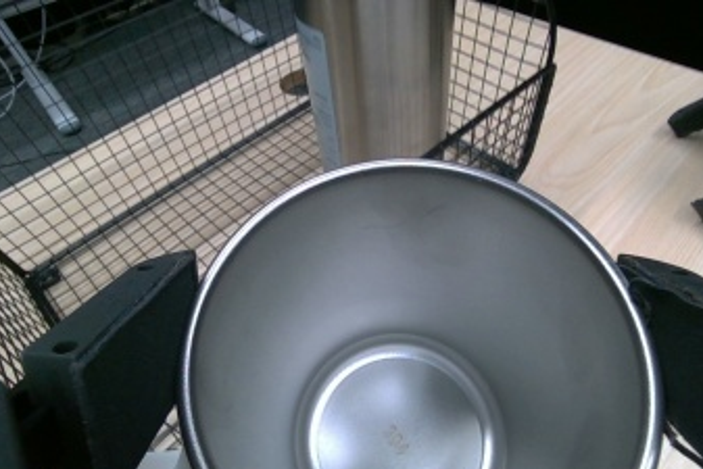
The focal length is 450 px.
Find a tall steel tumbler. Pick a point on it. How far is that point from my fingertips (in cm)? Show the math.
Where the fingertips would meet: pixel (403, 280), depth ≈ 11.4 cm
Tall steel tumbler: pixel (376, 42), depth ≈ 22.2 cm
Forward = object depth - fingertip depth = 22.2 - 11.4 = 10.8 cm
Right of the fingertips ≈ -0.4 cm
Down from the fingertips ≈ -11.0 cm
Distance = √(forward² + right² + down²) = √(10.8² + (-0.4)² + (-11.0)²) = 15.4 cm
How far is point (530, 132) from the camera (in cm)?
32.1
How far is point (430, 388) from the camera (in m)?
0.116
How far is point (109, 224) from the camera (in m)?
0.352
